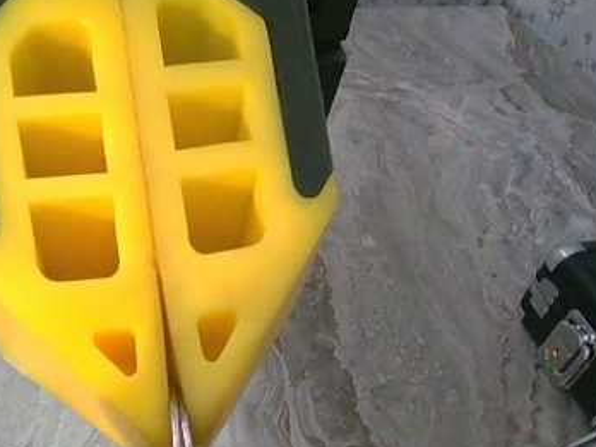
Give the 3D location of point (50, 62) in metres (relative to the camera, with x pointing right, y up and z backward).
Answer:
(-0.033, 0.022, -0.088)

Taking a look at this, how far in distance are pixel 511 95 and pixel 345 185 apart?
24.4cm

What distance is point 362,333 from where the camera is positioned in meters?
0.400

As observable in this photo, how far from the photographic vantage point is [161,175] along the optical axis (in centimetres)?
8.4

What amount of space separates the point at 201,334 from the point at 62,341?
17mm

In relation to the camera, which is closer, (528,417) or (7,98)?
(7,98)

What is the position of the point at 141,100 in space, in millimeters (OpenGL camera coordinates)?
(-20, 16, -85)

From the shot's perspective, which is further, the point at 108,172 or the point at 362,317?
the point at 362,317

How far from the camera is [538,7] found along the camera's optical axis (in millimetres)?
822

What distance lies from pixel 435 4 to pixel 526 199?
0.410 meters

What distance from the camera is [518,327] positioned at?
42.8 centimetres

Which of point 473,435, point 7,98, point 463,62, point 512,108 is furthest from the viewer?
point 463,62

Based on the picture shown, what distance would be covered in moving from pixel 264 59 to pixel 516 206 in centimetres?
46.7

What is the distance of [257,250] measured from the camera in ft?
0.281

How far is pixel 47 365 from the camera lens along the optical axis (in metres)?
0.081

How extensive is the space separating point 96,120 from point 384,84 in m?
0.575

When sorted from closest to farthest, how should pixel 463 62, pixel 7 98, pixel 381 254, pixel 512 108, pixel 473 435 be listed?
pixel 7 98 < pixel 473 435 < pixel 381 254 < pixel 512 108 < pixel 463 62

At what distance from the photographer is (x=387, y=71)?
25.99 inches

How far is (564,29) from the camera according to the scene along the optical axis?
0.789 meters

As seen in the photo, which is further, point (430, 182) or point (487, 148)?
point (487, 148)

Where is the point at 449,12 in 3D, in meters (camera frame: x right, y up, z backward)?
(0.167, 0.236, -0.794)

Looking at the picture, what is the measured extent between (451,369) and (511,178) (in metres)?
0.216

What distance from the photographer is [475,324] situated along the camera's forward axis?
42.3cm
